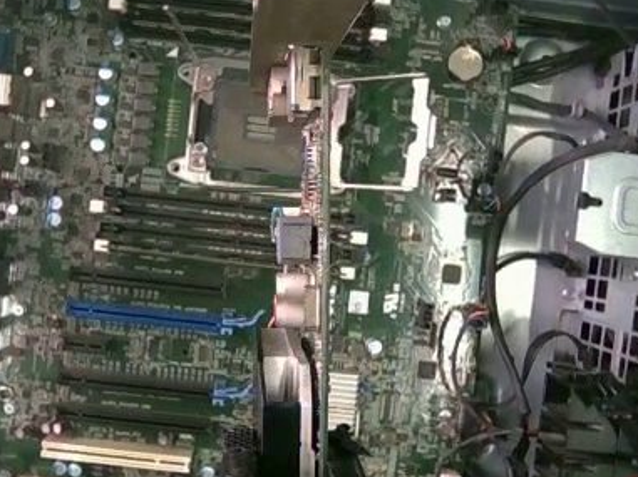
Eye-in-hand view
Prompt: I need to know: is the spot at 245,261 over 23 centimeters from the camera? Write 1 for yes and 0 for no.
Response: 1

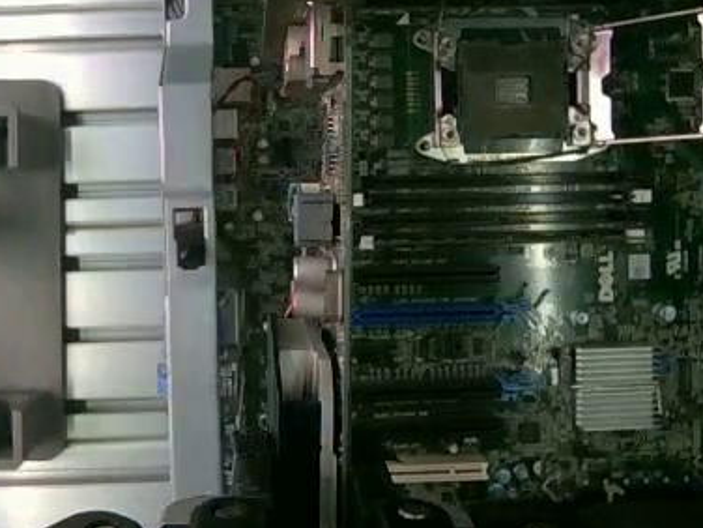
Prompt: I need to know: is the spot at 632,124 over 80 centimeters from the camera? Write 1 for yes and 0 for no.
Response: 0

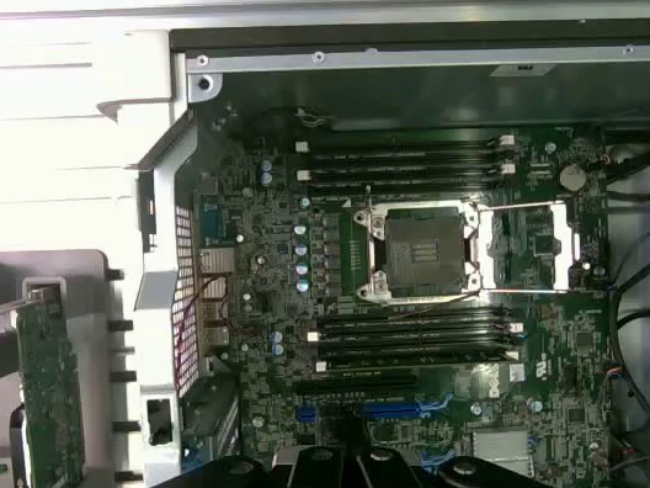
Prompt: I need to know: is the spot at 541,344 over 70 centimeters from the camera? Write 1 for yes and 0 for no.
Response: 0

